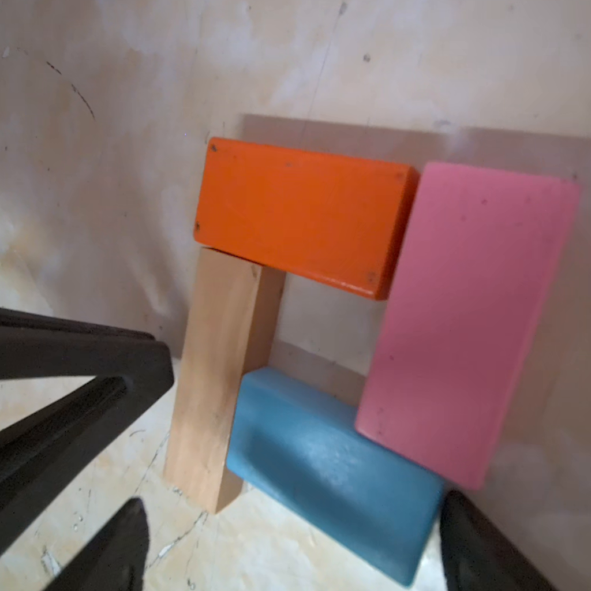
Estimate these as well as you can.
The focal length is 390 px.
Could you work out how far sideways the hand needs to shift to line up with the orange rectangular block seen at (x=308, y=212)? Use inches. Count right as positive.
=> 0.2
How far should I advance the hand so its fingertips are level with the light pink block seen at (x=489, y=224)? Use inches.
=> 0.5
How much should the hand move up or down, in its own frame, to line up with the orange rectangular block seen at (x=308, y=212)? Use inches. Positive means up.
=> 2.5
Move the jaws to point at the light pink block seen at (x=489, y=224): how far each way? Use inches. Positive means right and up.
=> 1.5, 2.6
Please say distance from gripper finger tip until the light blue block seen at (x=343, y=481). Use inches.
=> 0.6
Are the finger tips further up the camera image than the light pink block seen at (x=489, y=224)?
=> no
